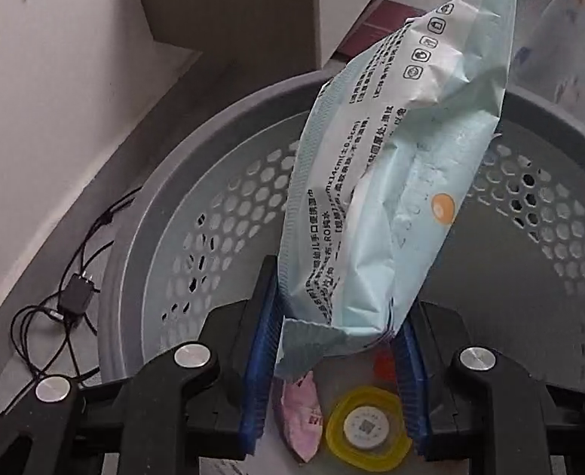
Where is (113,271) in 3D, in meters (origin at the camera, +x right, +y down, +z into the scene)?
(-0.078, 0.017, 0.193)

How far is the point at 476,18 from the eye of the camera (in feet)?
0.289

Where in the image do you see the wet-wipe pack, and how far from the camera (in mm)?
(399,168), 90 mm

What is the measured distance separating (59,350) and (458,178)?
711 millimetres

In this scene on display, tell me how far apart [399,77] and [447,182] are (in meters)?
0.025

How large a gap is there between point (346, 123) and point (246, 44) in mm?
604

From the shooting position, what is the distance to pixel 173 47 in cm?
77.4

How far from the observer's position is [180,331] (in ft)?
0.779

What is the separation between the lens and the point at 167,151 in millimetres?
834

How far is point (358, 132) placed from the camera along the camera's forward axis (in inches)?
3.60

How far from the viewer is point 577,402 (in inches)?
2.79

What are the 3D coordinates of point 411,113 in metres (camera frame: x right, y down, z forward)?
(0.024, -0.024, 0.087)

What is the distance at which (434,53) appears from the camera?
0.089m

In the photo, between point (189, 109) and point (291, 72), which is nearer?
point (291, 72)

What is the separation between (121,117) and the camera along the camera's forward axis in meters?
0.730

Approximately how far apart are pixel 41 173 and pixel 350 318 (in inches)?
26.09

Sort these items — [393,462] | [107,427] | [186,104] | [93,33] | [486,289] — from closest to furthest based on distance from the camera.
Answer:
[107,427], [486,289], [393,462], [93,33], [186,104]

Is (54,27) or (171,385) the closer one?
(171,385)
